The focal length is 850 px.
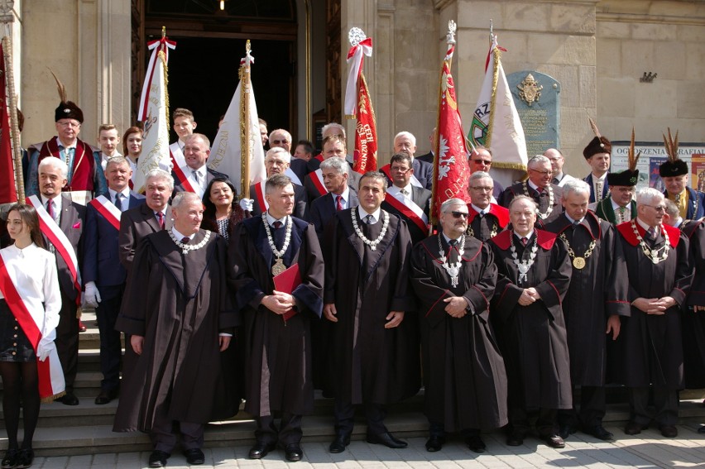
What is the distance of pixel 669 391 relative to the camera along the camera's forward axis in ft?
22.3

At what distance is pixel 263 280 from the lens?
242 inches

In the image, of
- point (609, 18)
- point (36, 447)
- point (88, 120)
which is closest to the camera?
point (36, 447)

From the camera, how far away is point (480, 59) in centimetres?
1070

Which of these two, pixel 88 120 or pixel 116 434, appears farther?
pixel 88 120

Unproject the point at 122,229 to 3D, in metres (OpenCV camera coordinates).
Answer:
(-1.74, -0.04, 6.42)

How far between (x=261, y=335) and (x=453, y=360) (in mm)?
1423

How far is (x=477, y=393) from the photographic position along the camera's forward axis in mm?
6180

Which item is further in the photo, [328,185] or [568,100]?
[568,100]

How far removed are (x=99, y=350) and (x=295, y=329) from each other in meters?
2.04

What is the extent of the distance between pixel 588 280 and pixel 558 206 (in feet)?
2.61

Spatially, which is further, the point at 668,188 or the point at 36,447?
the point at 668,188

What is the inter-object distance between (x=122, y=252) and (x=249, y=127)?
64.8 inches

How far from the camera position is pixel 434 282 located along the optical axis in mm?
6316

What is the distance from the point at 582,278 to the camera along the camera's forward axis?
22.0 feet

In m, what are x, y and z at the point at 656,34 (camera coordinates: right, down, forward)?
(4.33, -2.85, 12.11)

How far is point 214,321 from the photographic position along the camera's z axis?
239 inches

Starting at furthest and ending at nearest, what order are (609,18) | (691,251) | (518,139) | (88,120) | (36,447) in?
(609,18), (88,120), (518,139), (691,251), (36,447)

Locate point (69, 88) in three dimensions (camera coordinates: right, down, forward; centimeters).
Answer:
(-338, -175, 1017)

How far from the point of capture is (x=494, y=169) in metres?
8.58

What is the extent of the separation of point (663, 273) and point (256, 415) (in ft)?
11.3

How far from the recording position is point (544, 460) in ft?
19.7

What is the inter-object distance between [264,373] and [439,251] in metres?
1.58
